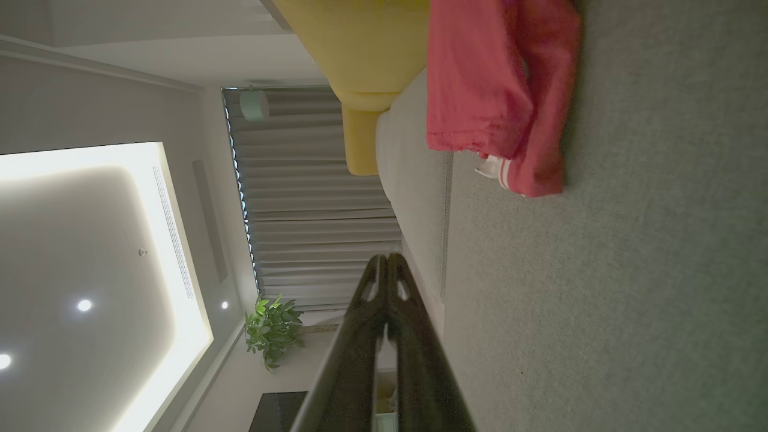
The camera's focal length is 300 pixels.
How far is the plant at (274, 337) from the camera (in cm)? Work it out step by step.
Physical size: about 73.7 cm
Opposite edges: (272, 302), (276, 367)
Size in the image = sqrt((276 - 272)^2 + (367 - 302)^2) = 65 px
Depth = focal length * physical size / size in the image = 300 * 73.7 / 65 = 340.2 cm
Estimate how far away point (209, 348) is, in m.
3.343
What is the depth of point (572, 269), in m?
0.155
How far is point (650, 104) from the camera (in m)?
0.110
